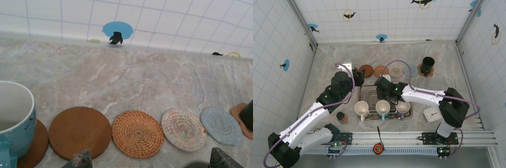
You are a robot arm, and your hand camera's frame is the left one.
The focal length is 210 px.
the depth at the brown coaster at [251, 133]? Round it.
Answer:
approx. 50 centimetres
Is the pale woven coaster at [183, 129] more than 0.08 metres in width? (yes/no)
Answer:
yes
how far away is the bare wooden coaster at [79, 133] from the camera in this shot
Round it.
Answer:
approx. 36 centimetres
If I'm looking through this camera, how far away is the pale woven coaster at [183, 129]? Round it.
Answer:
approx. 45 centimetres
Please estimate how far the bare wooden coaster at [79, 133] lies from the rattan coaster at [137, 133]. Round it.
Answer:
approx. 11 centimetres
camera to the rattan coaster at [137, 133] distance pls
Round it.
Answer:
approx. 41 centimetres
